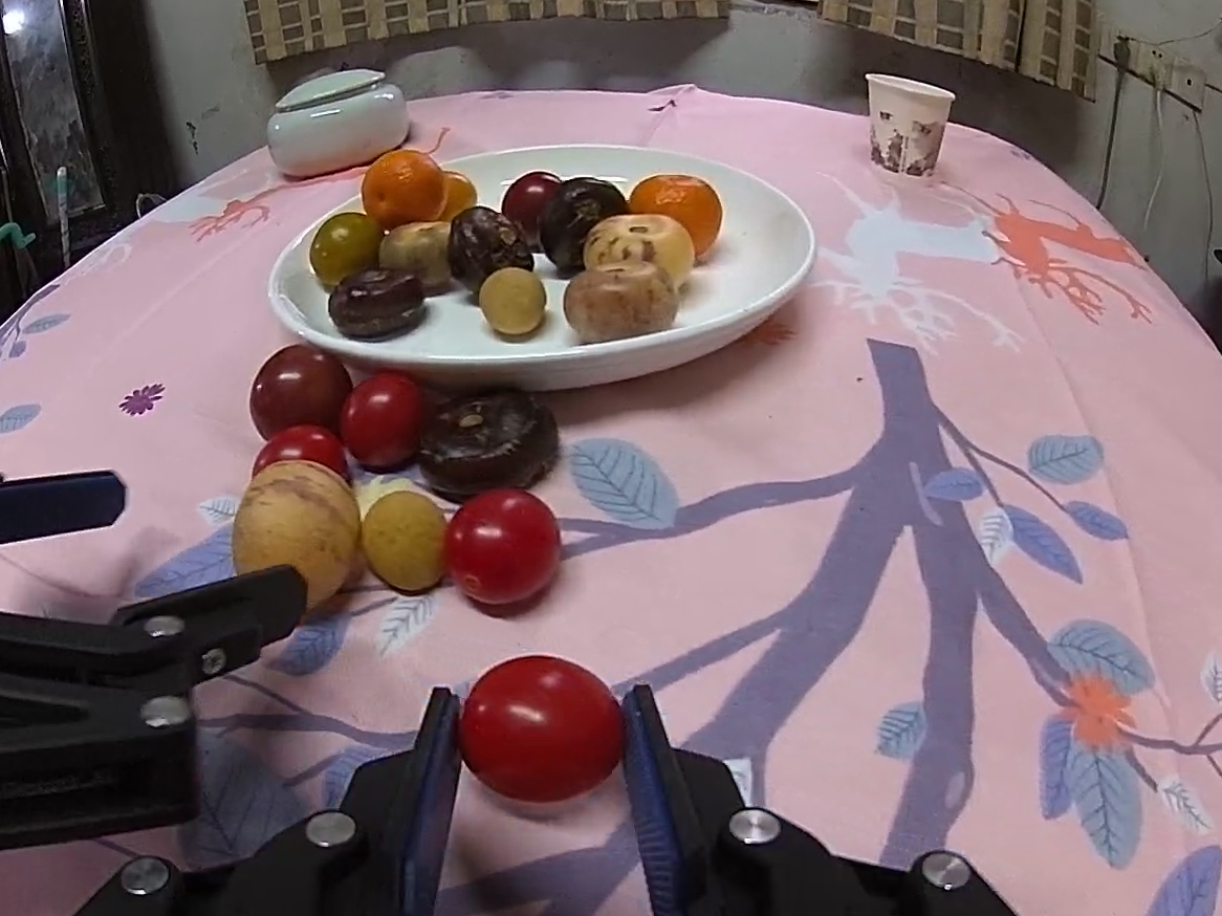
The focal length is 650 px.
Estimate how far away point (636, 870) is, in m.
0.123
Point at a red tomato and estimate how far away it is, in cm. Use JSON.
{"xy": [539, 722], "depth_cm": 11.0}
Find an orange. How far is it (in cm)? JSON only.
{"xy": [690, 202], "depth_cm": 26.0}
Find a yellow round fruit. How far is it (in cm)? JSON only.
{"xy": [300, 519], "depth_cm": 15.8}
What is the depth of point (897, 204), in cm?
34.6
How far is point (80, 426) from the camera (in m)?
0.265
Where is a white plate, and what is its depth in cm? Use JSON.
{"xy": [760, 259], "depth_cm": 27.2}
